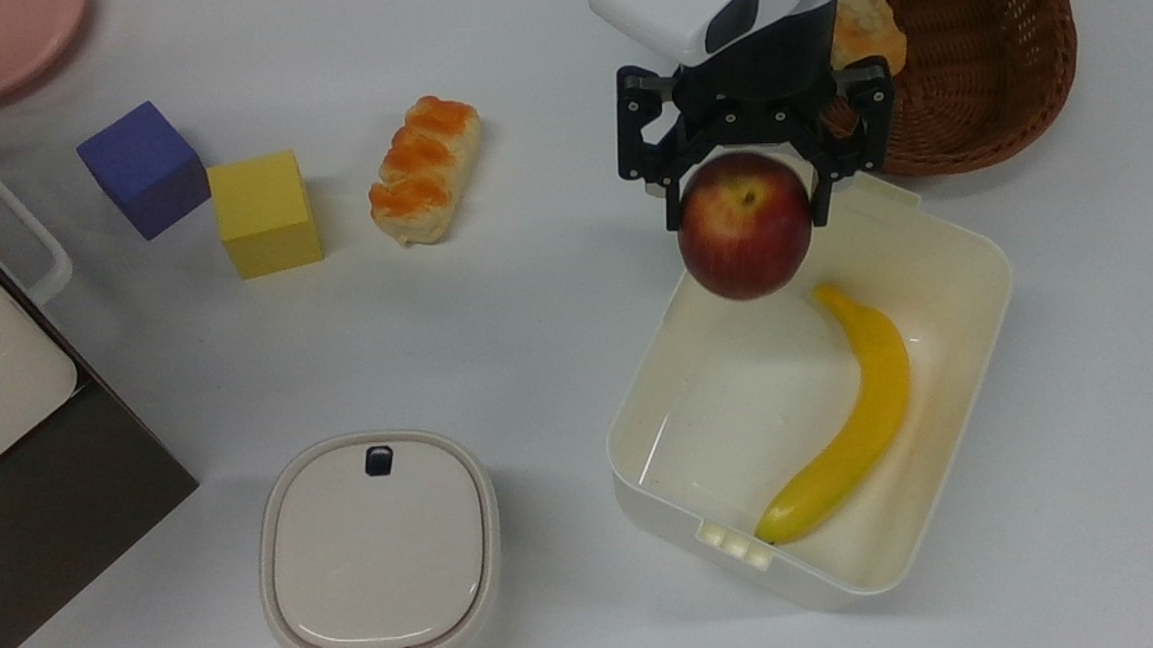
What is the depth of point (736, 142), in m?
0.652
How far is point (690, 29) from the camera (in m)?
0.512
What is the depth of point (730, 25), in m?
0.527
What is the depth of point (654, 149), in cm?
67.4
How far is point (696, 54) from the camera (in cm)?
52.1
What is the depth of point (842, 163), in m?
0.663
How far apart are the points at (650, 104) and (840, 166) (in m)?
0.109
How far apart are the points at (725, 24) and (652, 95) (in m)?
0.117
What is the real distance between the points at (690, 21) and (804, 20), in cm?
7.9
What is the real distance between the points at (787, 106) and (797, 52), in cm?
5.3
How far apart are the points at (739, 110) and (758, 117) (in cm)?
1.4
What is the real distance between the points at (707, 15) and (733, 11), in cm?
1.6
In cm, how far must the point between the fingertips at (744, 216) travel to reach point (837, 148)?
6.9
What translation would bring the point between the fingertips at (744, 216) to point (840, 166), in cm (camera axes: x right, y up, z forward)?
4.6, 2.5, -4.6
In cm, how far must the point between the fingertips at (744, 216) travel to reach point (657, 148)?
7.1
